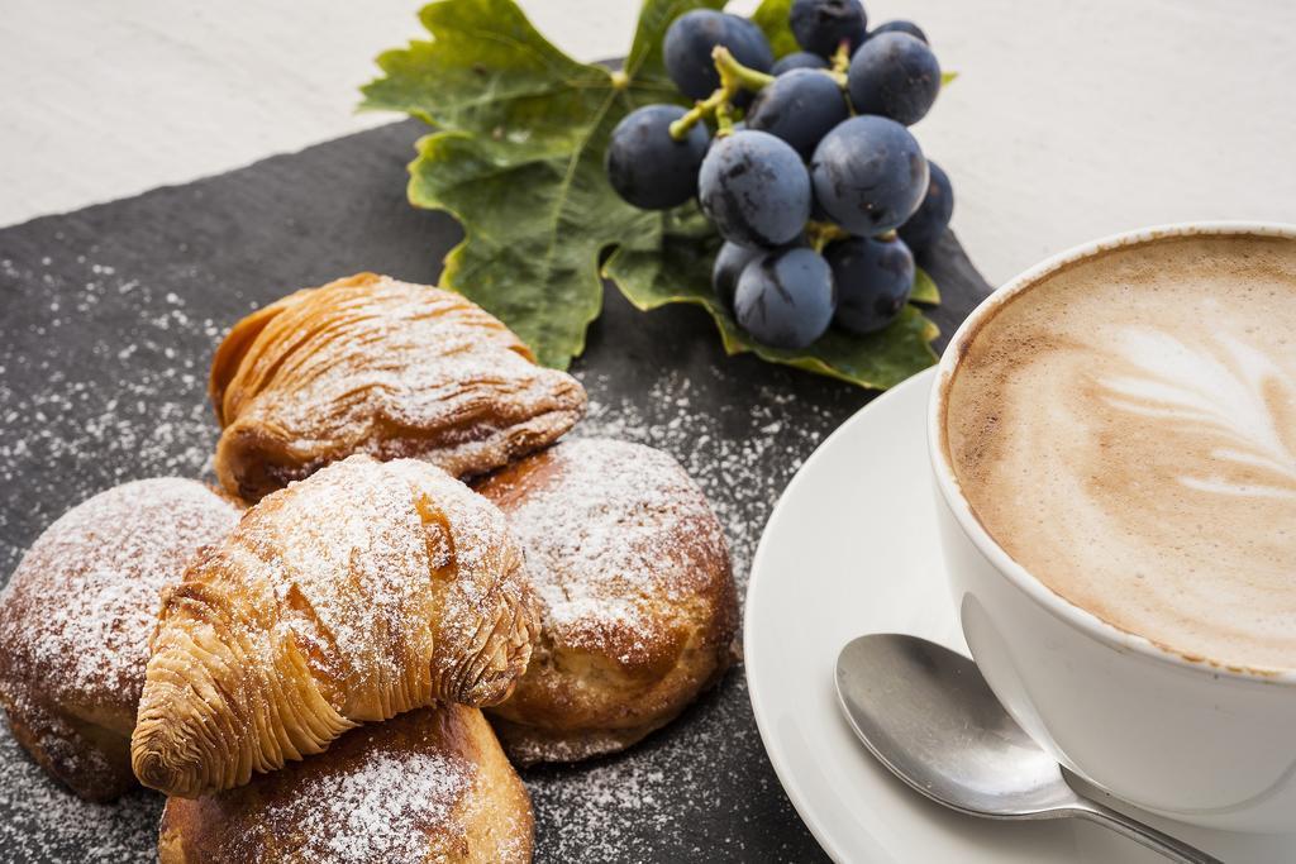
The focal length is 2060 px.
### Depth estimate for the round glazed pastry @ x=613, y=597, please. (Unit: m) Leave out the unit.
0.373

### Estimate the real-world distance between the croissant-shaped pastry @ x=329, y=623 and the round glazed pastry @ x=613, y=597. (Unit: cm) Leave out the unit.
5.6

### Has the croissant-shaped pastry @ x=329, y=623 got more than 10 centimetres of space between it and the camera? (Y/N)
Y.

